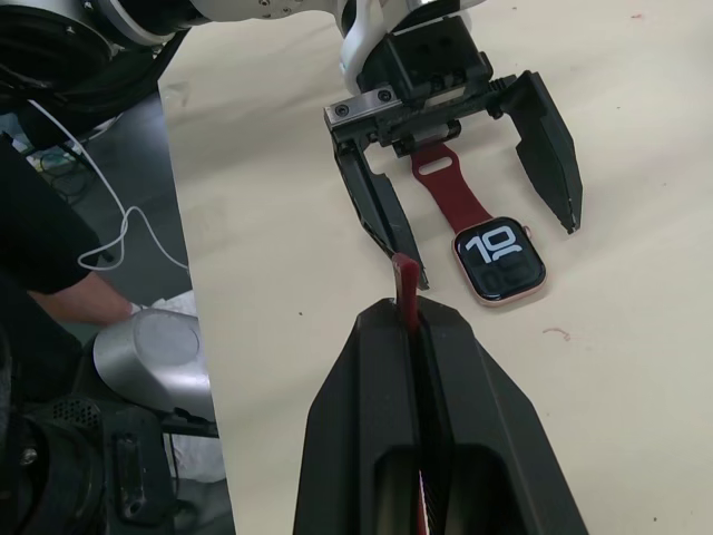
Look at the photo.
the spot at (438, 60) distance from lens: 179 mm
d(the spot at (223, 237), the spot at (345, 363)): 196 mm
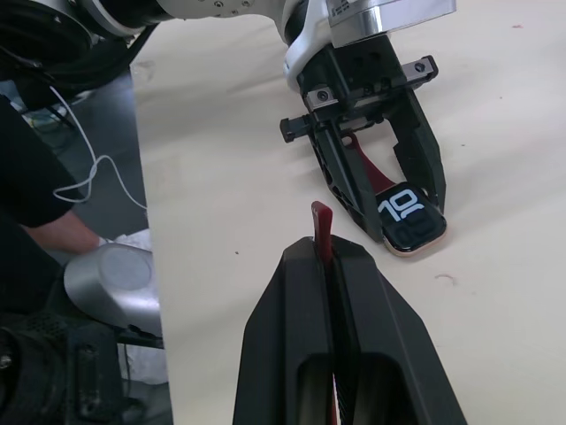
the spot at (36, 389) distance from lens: 267 mm
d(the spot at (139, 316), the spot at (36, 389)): 112 mm
